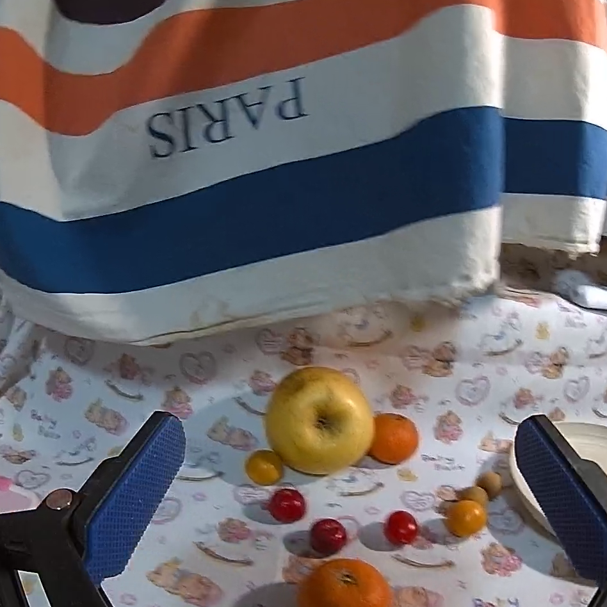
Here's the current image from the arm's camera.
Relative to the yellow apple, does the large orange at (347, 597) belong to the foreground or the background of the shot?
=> the foreground
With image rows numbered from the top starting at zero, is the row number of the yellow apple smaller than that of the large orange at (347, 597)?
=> yes
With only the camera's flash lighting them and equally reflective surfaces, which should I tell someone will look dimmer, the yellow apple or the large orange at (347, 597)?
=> the yellow apple
